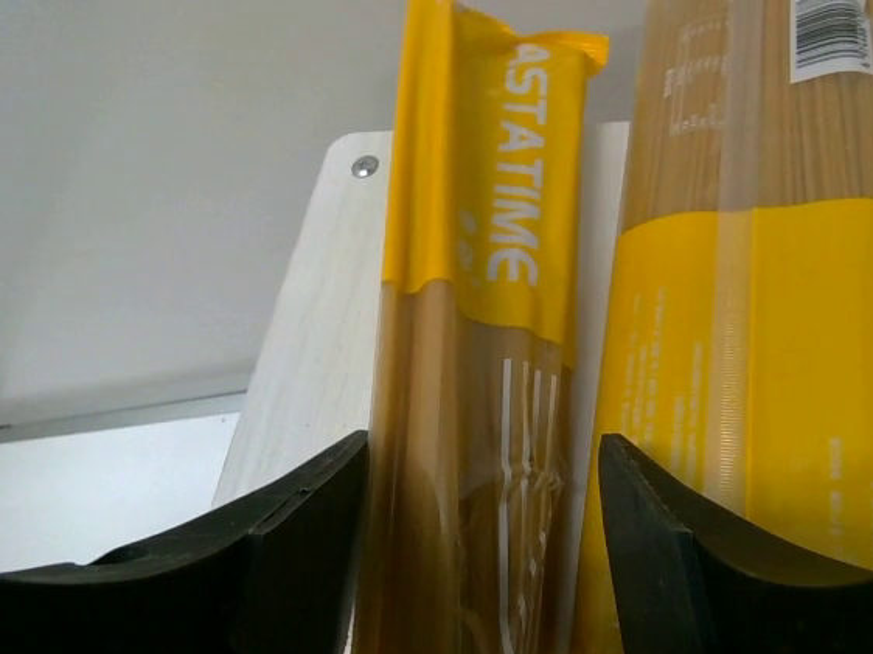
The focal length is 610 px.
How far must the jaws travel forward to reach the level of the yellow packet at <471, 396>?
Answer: 15 millimeters
